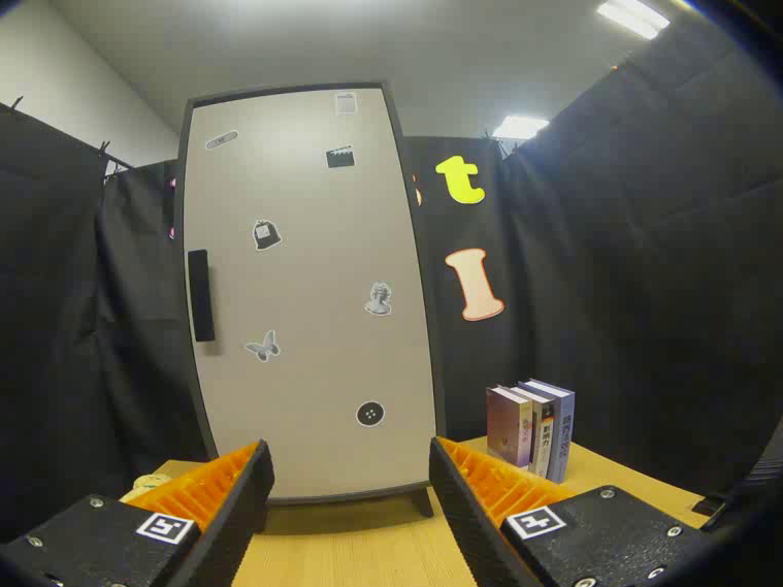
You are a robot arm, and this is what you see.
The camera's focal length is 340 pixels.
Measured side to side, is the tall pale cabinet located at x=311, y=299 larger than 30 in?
No
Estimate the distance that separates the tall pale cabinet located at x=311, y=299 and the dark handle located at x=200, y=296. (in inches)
Roughly 6.1 in
